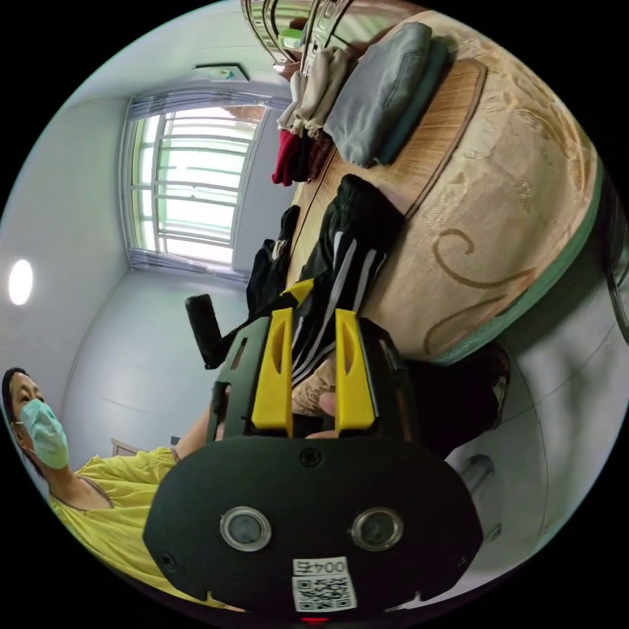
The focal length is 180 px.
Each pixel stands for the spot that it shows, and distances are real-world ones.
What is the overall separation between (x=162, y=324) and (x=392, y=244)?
315.0 cm

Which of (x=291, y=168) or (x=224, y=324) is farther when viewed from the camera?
(x=224, y=324)

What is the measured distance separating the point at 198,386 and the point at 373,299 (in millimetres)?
2525

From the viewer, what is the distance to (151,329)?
208.2cm

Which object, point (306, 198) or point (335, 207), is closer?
point (335, 207)

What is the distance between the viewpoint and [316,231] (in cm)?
66.3

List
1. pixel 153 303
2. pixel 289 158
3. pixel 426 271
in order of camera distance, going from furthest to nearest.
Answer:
pixel 153 303
pixel 289 158
pixel 426 271

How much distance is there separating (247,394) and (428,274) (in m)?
0.22

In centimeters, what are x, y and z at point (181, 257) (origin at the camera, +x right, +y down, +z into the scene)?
(-244.4, -112.2, 269.1)

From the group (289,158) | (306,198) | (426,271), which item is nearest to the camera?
(426,271)

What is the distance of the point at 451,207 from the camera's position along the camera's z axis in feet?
0.47

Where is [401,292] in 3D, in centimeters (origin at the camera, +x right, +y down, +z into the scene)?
(11.3, -3.5, 22.3)

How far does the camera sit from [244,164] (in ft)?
5.70

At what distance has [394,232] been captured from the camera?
21.3 centimetres

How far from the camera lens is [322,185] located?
27.80 inches

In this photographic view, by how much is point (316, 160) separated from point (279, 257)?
2.059 feet

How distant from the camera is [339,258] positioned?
0.22 metres

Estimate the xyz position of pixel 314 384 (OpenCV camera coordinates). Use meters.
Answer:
(-0.003, 0.164, 0.447)

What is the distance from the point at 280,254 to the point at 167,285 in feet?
9.21

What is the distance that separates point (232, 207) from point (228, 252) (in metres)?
0.83

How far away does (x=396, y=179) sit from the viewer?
231mm

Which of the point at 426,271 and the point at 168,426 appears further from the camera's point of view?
the point at 168,426

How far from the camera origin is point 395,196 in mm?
231
